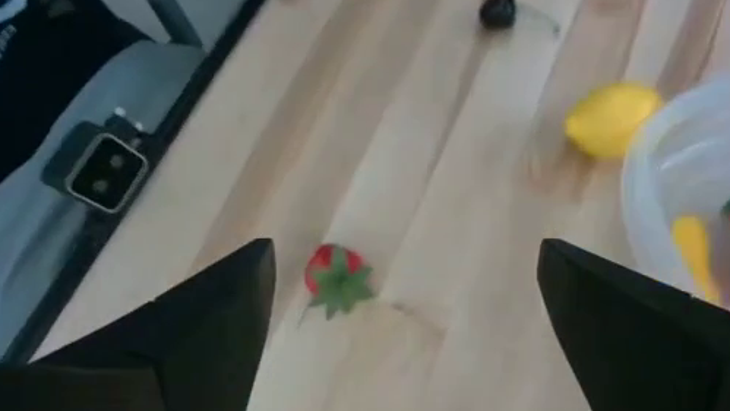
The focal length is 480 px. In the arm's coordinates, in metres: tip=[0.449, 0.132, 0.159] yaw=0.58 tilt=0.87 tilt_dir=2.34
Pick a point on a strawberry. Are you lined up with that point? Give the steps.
Strawberry: pixel (335, 272)
Going straight down, the gripper lands at: (461, 353)
Offset right in the image ≈ -0.067 m
Offset up in the image ≈ 0.045 m
Image right, in the arm's axes = (cos(yaw), sin(yaw)) = (cos(0.58), sin(0.58)) = (0.836, 0.548)
Image up, in the arm's axes = (-sin(yaw), cos(yaw)) = (-0.548, 0.836)
Move = offset right × image right + offset up × image up = -0.067 × (0.836, 0.548) + 0.045 × (-0.548, 0.836) = (-0.081, 0.001) m
Goal = tip + move = (0.449, 0.132) + (-0.081, 0.001) = (0.368, 0.133) m
Distance to move = √((-0.081)² + 0.001²) = 0.081 m
Lined up (within 0.02 m)? 0.081 ≥ 0.02, so no
